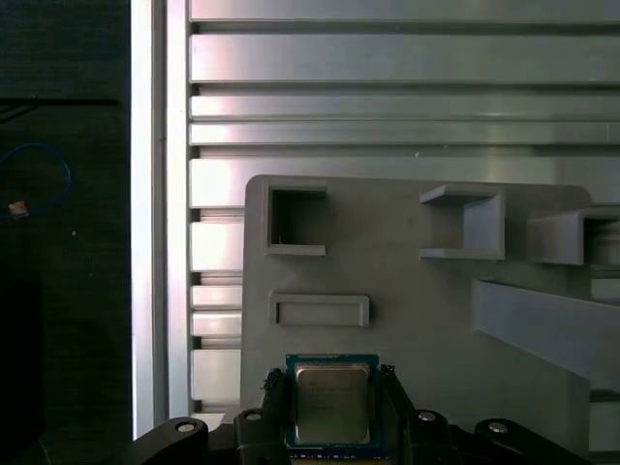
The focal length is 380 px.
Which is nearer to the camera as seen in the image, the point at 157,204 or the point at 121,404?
the point at 157,204

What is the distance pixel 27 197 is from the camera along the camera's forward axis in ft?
3.577

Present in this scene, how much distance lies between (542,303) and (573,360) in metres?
0.028

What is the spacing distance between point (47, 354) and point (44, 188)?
18.61 inches

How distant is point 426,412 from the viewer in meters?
0.115

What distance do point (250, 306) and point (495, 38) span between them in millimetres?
233

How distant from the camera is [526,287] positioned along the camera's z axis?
9.41 inches

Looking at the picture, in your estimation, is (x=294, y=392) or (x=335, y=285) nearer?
(x=294, y=392)

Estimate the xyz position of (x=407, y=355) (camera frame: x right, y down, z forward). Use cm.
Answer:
(6.0, 7.3, 23.5)

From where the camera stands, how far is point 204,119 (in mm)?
244

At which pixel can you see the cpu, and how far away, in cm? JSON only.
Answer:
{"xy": [331, 401], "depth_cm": 14.7}

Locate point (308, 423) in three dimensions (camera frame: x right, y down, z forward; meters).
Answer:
(-0.001, 0.072, 0.147)

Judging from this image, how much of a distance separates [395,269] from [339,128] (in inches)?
3.77

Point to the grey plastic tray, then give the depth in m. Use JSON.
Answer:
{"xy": [407, 310], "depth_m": 0.235}

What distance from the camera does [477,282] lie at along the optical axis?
235mm

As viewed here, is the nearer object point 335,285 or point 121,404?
point 335,285

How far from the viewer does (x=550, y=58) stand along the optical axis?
0.812 feet

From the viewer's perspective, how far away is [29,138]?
1.097 metres

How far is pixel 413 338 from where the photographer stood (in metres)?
0.235
